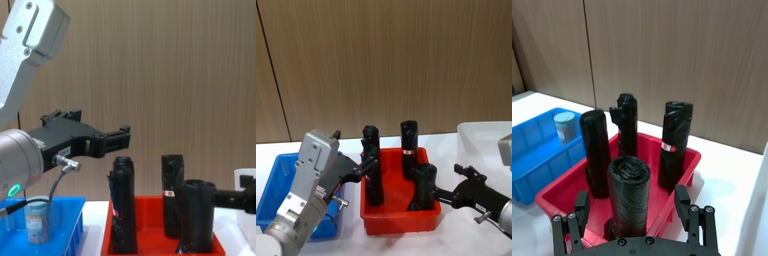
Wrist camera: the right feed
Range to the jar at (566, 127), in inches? 18.9
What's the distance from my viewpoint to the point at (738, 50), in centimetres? 44.1
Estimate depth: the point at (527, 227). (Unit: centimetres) 33.3
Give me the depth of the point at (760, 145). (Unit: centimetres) 50.7
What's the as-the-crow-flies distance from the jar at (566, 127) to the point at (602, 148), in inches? 7.4
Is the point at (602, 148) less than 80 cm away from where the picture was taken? Yes.
